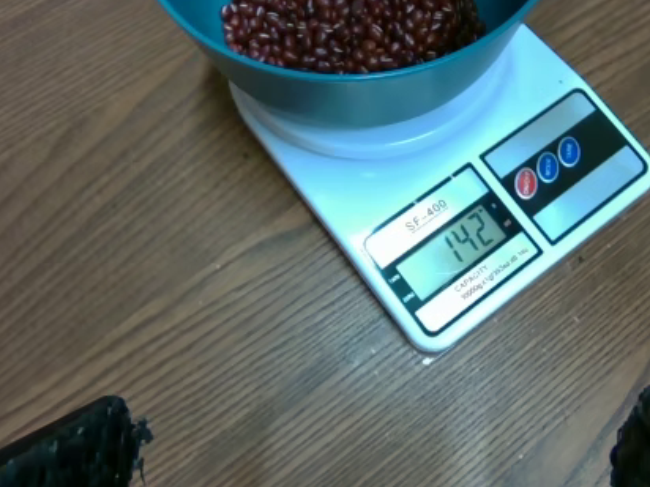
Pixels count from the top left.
(1) I need to know: is the spot at (556, 369) nearer the camera than the spot at (442, 74) is? Return a boolean.
Solution: False
(2) Guess how far the spot at (488, 189) is from the lens. Measure in centimeters.
Solution: Around 23.8 centimeters.
(3) The spot at (434, 254) vs the spot at (239, 216): is the first one farther from the camera? Return a boolean.
Solution: False
(4) Along the viewing direction, how far away is the spot at (461, 11), in centimeters?
Solution: Around 24.2 centimeters.
(5) How far does the spot at (546, 290) lie from the point of view of this shot, in centimeters?
Solution: Around 23.8 centimeters.
